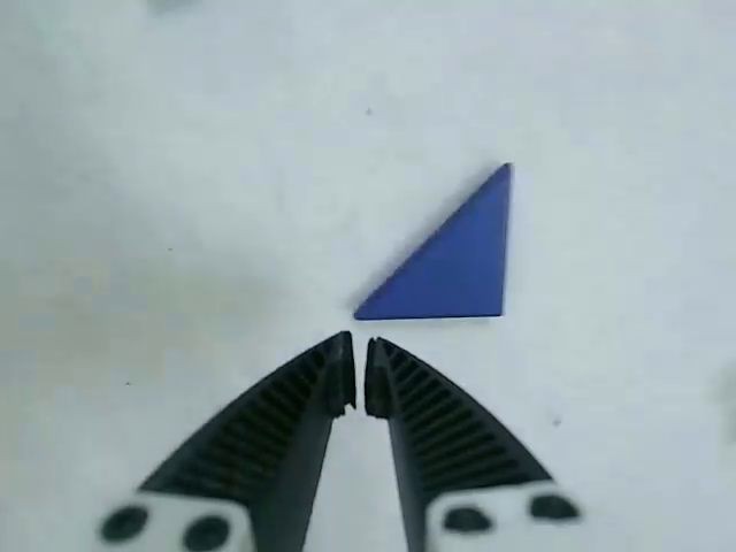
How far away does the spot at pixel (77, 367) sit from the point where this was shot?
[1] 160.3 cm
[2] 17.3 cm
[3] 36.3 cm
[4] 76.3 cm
[2] 17.3 cm
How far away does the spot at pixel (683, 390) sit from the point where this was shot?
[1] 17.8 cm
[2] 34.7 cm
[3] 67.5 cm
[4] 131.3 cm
[1] 17.8 cm
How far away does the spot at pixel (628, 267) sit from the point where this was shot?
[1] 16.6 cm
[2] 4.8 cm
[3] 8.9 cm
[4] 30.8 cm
[1] 16.6 cm
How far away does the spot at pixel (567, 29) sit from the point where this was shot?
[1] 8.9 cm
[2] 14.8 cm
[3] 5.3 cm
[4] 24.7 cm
[2] 14.8 cm
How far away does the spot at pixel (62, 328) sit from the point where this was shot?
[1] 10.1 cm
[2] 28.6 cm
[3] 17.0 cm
[3] 17.0 cm
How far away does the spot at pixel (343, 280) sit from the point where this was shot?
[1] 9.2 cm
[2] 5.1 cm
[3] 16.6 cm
[3] 16.6 cm
